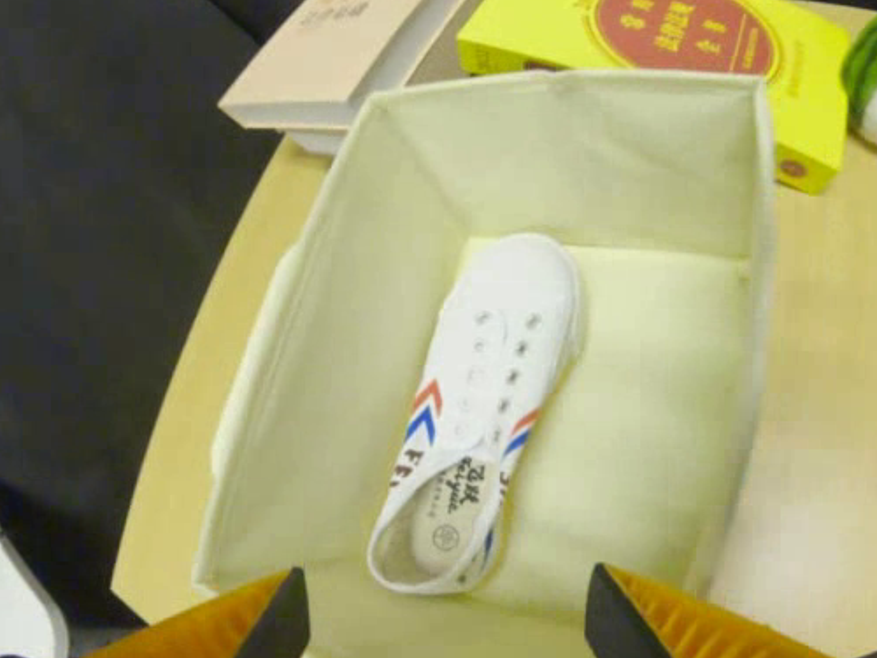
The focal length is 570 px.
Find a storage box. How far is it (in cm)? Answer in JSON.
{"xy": [595, 158], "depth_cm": 25.8}
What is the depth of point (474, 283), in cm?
33.0
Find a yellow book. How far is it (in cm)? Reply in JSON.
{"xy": [588, 9], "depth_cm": 32.5}
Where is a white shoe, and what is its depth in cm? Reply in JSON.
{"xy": [509, 320], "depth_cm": 31.0}
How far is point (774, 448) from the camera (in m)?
0.275
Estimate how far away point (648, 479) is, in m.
0.283
